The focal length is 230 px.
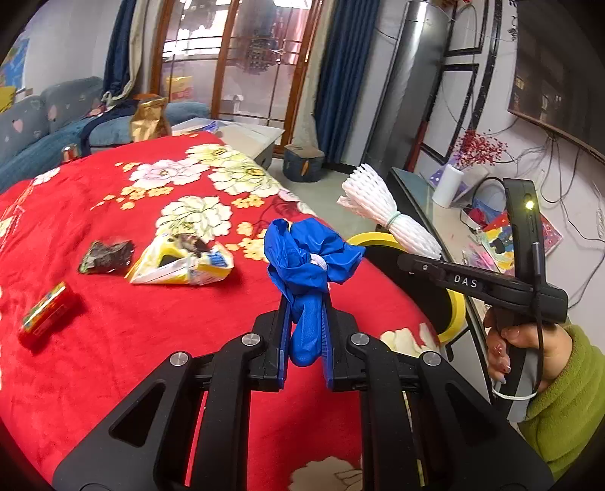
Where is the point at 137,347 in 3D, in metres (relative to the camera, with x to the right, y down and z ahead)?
(-0.143, 0.093, 0.150)

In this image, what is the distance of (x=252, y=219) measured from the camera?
12.63 inches

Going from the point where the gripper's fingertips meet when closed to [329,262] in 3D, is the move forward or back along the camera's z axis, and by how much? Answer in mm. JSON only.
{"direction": "back", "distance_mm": 22}

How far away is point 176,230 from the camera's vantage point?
0.28m

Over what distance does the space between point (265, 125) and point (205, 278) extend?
91.39 inches

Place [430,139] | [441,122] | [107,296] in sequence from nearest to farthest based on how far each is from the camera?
1. [107,296]
2. [441,122]
3. [430,139]

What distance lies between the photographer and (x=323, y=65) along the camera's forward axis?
1.48 m

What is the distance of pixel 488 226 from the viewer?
75.6 cm

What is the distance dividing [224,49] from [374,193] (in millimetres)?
2404

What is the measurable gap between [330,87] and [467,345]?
189.2 centimetres

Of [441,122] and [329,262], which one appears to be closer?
[329,262]

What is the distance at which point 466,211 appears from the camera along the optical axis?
895mm

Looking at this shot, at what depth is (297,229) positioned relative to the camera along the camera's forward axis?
11.8cm

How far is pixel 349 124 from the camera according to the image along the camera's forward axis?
181.8 centimetres

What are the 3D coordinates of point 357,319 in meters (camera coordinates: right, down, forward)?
(0.056, 0.080, 0.223)

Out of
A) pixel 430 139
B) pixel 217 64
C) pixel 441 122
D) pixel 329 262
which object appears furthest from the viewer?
pixel 217 64

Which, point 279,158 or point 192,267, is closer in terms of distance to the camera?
point 192,267

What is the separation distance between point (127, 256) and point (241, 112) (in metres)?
2.35

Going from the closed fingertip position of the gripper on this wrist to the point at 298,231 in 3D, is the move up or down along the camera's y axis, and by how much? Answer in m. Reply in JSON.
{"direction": "up", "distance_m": 0.039}

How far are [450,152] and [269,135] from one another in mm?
1190

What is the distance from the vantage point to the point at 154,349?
15.5cm

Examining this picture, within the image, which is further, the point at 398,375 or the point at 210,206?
the point at 210,206

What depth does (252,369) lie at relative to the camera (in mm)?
65

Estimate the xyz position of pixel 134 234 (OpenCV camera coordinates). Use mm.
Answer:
(-220, -8, 248)

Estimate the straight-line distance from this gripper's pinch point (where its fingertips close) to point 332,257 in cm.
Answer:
3.6

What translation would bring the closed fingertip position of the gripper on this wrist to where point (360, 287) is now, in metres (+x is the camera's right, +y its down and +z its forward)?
(0.069, 0.020, 0.132)

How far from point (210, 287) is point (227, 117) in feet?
7.99
